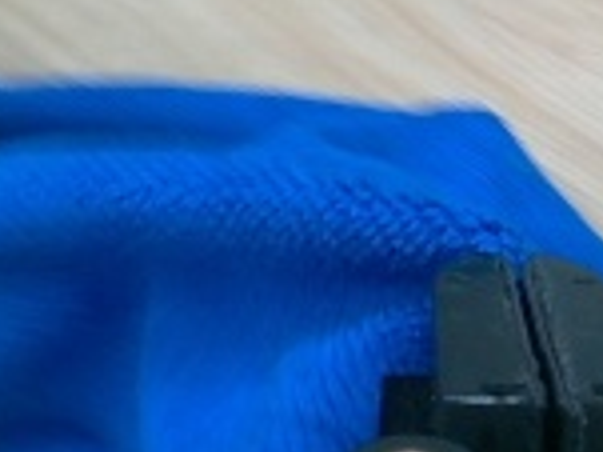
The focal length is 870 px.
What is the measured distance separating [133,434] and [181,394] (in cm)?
1.8

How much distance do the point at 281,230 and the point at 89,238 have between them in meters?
0.037

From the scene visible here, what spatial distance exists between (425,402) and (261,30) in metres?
0.216

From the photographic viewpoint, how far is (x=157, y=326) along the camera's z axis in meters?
0.159

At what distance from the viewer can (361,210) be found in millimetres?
125

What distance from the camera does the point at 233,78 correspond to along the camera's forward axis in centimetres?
27.3

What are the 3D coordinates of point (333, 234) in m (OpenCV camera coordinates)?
(0.005, 0.001, 0.126)

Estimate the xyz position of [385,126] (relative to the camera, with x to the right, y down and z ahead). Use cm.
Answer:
(2.0, -2.3, 19.9)

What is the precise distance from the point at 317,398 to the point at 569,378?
0.129 ft

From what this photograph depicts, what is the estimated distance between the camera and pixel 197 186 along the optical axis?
5.36 inches

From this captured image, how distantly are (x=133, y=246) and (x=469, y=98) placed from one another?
138 mm

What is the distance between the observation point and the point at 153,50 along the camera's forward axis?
11.32 inches

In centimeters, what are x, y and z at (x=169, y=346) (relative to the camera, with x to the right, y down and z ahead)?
(-2.3, 2.1, 15.8)

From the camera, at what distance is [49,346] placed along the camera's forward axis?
0.166m

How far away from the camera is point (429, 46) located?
27.2cm

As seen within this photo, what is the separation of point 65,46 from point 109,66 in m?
0.020

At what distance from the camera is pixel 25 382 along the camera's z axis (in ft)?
0.558

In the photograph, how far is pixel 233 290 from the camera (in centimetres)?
14.2
